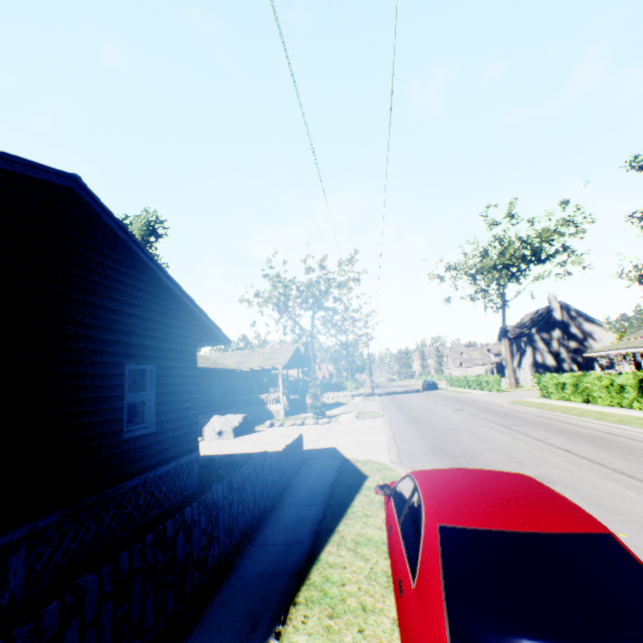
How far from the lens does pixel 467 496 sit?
2.96 metres

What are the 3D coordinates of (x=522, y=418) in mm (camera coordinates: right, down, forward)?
(10681, 5141, 17047)

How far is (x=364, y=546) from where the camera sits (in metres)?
5.30

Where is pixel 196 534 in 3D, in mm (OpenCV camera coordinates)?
(-1731, 2955, 4449)

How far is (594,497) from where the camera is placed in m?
6.62

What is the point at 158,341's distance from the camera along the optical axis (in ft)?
27.4

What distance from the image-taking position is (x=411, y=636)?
2141 millimetres

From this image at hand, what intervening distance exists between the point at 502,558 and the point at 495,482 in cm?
114

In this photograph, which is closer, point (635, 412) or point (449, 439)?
point (449, 439)

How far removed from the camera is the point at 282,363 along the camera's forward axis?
28.5 meters

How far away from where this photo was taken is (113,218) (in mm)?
6449

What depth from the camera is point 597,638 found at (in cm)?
180

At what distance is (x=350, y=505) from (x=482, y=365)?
6624cm

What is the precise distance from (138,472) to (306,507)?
12.6 ft

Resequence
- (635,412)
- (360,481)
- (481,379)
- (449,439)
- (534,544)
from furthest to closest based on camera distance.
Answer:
(481,379) → (635,412) → (449,439) → (360,481) → (534,544)

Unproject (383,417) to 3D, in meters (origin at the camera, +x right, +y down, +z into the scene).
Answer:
(4.25, 6.59, 22.09)

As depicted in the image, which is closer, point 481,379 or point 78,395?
point 78,395

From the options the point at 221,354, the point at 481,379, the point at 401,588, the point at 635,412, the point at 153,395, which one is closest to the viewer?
the point at 401,588

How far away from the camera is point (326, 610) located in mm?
3891

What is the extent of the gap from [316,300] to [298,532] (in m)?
37.1

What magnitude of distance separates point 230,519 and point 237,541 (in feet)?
1.68

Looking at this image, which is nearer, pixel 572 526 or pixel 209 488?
pixel 572 526

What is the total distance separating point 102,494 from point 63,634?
13.6ft
